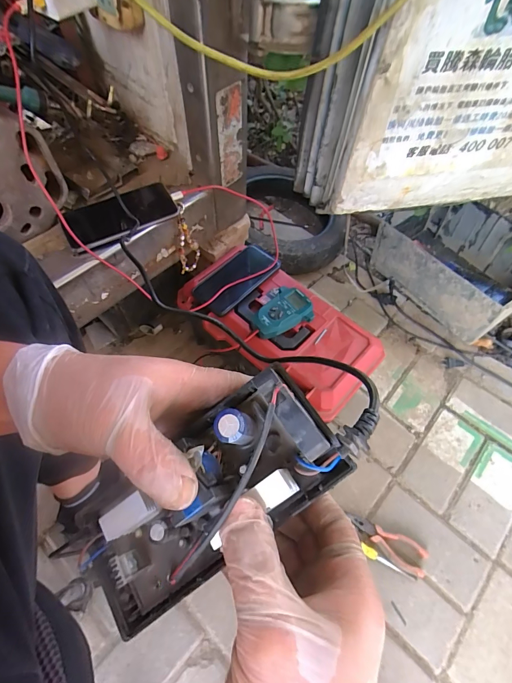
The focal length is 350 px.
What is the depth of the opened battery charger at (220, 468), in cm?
19.1
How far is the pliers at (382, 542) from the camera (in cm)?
58.9
